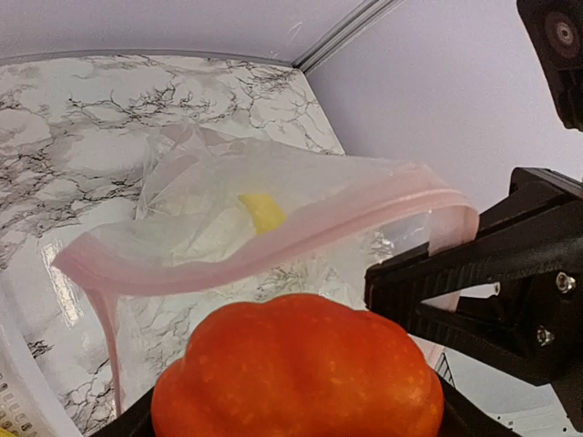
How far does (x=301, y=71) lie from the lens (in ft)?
1.976

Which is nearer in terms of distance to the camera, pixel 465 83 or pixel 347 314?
pixel 347 314

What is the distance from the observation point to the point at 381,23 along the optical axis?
1.644 feet

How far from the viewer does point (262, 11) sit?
1.366ft

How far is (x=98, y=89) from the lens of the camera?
0.295 metres

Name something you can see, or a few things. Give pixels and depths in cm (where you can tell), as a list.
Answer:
- fruit (296,372): 6.1 cm
- pale pink zipper strip (272,238)

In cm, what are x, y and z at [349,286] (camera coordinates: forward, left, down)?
(46.9, -8.1, 9.6)

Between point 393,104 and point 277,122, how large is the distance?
23.1 cm

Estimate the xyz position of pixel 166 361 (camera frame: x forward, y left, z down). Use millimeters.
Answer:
(259, 127, 133)

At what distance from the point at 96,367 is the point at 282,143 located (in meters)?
0.399

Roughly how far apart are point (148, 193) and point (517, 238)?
32.6 centimetres

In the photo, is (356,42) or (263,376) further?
(356,42)

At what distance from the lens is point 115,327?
23.9cm

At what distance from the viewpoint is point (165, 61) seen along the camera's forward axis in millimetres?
375

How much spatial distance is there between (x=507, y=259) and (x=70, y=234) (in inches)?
12.58

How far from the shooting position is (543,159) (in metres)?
0.387

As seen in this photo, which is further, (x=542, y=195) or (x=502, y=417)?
(x=502, y=417)

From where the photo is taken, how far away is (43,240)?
0.216 metres
